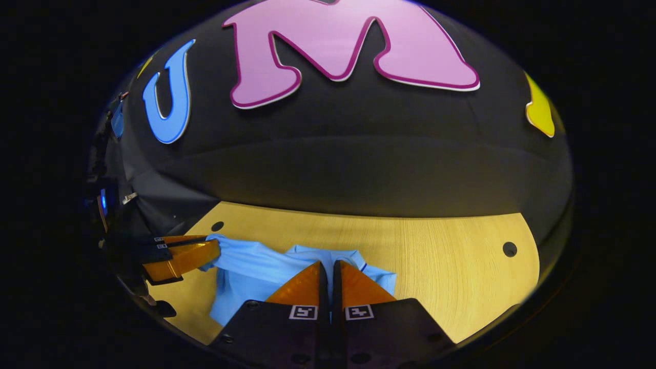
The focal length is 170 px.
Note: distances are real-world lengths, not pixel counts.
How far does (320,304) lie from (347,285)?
0.03 metres

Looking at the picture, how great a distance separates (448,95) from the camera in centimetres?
13.6

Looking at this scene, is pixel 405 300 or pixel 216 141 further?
pixel 216 141

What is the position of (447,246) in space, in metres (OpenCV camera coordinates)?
(0.265, 0.146, 0.274)

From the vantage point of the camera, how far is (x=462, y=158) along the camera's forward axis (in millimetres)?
200

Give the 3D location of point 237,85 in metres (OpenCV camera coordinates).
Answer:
(-0.146, -0.185, 0.181)

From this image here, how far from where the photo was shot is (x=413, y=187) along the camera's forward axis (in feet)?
0.92

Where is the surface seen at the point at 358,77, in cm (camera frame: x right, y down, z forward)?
(3.7, -15.6, 15.7)

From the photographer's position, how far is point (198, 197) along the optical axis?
541 mm

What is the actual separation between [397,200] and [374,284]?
0.25 meters

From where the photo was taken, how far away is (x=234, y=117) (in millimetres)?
237

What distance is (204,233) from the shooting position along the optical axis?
0.43 meters

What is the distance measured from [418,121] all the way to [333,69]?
0.448 ft

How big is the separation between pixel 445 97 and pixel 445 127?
0.05 m

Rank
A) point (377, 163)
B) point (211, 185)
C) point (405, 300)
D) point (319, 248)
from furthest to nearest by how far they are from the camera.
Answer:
point (211, 185) → point (319, 248) → point (377, 163) → point (405, 300)

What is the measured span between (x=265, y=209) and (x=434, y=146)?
1.659 feet

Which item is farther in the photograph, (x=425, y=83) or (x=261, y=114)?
(x=261, y=114)

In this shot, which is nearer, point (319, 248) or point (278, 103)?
point (278, 103)

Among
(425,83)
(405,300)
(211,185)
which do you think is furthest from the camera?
(211,185)

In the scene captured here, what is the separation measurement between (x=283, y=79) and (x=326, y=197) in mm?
281

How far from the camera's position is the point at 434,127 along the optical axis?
0.596ft

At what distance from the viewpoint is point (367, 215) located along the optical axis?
0.40 metres

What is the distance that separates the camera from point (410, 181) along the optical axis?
0.888 ft
